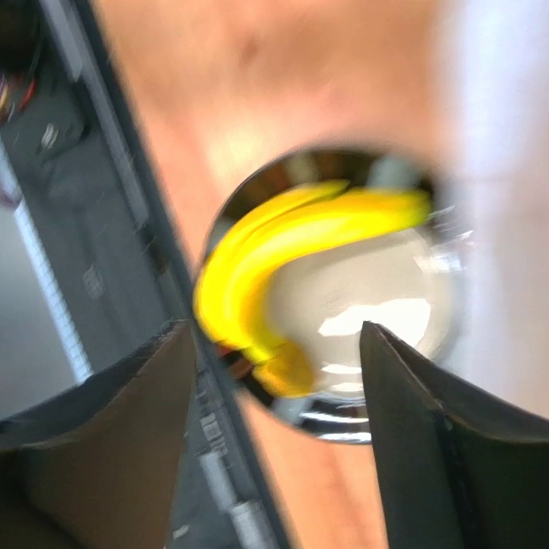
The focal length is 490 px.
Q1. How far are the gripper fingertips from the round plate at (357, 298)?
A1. 23.4 centimeters

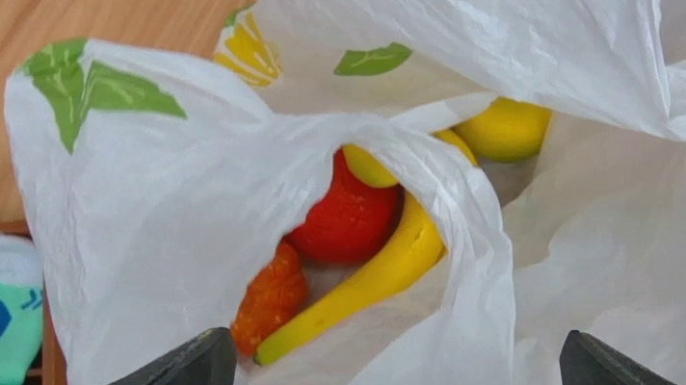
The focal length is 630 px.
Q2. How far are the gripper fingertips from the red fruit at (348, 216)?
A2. 20.2 centimeters

